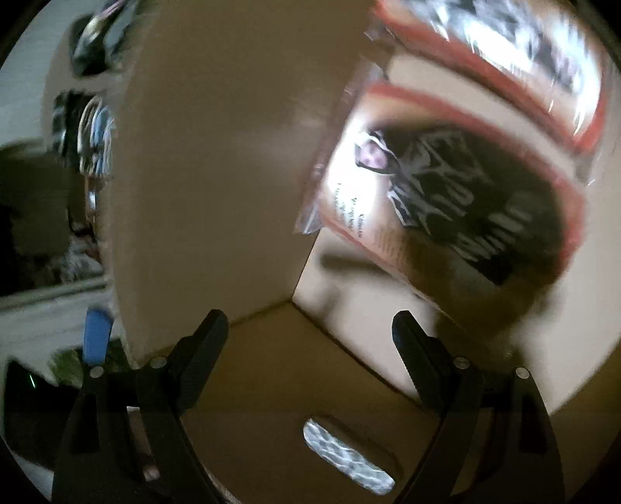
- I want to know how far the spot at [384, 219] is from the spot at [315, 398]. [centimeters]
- 14.4cm
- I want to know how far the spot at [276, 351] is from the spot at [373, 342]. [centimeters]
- 8.4cm
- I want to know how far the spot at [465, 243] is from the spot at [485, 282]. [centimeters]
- 2.4cm
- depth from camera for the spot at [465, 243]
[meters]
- 0.105m
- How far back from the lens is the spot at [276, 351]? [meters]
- 0.194m
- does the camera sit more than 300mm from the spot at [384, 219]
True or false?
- false
